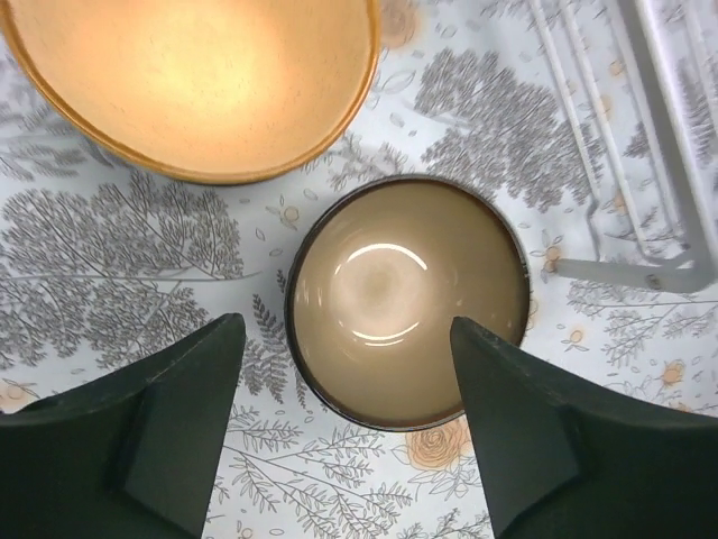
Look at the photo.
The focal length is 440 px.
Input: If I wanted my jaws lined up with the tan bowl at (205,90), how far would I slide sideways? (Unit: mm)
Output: left 54
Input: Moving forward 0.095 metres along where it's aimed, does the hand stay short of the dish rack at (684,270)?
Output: No.
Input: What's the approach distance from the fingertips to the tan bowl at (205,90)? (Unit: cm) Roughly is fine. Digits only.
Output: 8
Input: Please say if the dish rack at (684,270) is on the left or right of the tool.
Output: right
